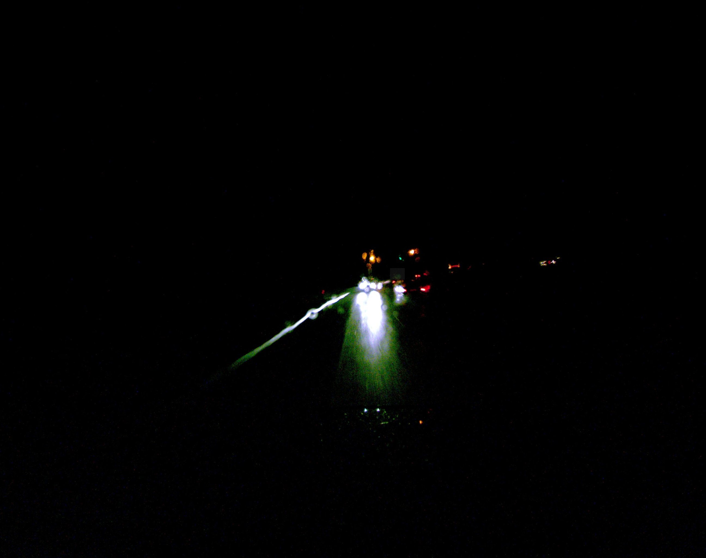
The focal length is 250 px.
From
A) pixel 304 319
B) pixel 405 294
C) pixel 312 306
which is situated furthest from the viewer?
pixel 405 294

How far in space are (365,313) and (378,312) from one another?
23.4 inches

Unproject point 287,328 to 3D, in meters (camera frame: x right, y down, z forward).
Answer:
(-2.22, 1.55, 8.22)

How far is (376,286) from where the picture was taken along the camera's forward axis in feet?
107

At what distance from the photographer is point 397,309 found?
41.8 ft

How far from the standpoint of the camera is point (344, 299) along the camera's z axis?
21.2m

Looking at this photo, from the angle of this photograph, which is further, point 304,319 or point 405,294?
point 405,294

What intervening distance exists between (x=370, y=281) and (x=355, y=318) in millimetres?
22682

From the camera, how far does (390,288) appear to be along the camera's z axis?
34.0m

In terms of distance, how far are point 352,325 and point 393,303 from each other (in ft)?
22.4

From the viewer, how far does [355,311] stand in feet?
41.6

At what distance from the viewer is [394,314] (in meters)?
11.1

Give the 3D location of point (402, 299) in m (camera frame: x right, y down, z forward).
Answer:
(3.39, 1.20, 17.35)

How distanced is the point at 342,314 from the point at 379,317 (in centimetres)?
230

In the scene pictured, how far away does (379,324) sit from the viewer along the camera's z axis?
8845 millimetres

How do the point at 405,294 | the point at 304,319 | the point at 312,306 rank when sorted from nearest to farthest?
the point at 304,319, the point at 312,306, the point at 405,294

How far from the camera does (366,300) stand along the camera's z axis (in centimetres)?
1875

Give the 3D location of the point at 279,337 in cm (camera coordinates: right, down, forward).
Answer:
(-214, 158, 712)

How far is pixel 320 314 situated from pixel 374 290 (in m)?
19.2

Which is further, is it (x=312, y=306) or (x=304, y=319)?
(x=312, y=306)

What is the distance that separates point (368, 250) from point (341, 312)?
223 ft

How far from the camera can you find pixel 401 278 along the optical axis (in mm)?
44321
